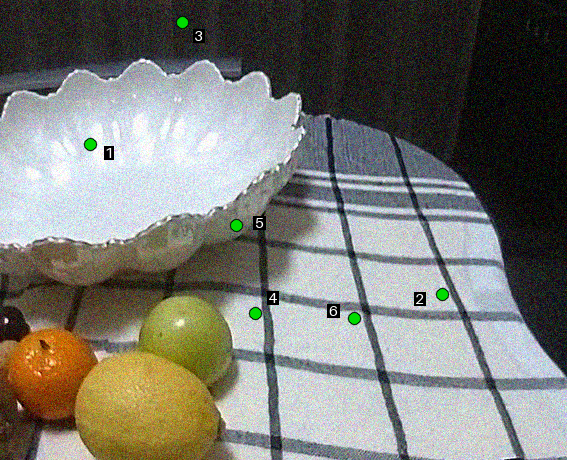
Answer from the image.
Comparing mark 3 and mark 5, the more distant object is mark 3.
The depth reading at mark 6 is 30.6 centimetres.
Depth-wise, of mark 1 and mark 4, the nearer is mark 4.
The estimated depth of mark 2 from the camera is 32.7 centimetres.
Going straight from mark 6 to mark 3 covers 70.1 centimetres.
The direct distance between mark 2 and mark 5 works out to 13.9 centimetres.
